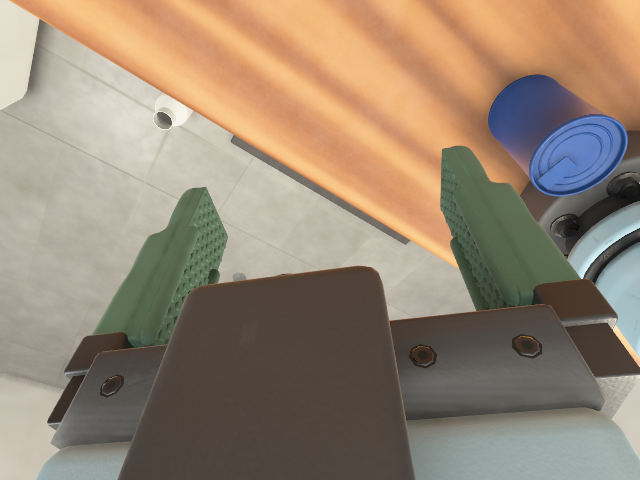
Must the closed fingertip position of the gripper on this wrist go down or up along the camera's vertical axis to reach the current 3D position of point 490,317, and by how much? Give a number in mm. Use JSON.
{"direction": "down", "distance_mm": 33}

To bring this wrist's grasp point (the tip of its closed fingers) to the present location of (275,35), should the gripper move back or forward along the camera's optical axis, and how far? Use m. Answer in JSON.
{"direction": "forward", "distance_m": 0.134}

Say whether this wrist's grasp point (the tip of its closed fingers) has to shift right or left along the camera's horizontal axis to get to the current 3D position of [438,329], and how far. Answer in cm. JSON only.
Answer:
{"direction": "right", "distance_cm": 2.0}

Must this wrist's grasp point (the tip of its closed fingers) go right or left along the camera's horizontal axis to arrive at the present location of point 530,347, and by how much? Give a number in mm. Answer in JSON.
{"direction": "right", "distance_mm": 34}

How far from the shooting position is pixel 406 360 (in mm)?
67

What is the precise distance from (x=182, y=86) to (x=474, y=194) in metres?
0.284

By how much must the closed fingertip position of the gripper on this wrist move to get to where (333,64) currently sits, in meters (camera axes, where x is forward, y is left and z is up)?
(0.147, -0.009, 0.125)

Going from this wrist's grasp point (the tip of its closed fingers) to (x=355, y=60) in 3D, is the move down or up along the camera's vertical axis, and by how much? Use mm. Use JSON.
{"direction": "up", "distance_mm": 127}

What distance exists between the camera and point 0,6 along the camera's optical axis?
89.9cm

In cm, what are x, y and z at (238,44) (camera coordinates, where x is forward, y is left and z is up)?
(29.5, 6.5, 15.5)

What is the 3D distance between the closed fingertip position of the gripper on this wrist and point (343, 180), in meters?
0.221

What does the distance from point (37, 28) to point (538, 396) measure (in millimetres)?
1498

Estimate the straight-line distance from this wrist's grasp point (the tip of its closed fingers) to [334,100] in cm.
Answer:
19.5

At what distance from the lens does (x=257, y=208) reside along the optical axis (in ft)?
5.016

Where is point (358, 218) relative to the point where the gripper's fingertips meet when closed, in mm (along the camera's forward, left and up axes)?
(1400, -159, 72)

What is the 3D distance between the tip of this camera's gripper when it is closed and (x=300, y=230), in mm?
1446

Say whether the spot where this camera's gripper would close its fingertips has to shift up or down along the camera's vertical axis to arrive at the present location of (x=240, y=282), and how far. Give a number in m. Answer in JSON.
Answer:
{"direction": "down", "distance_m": 0.025}

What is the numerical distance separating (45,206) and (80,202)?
0.155m

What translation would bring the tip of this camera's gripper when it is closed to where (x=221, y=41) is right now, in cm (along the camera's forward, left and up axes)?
(13.7, 8.0, 13.9)

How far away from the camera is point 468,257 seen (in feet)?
0.403
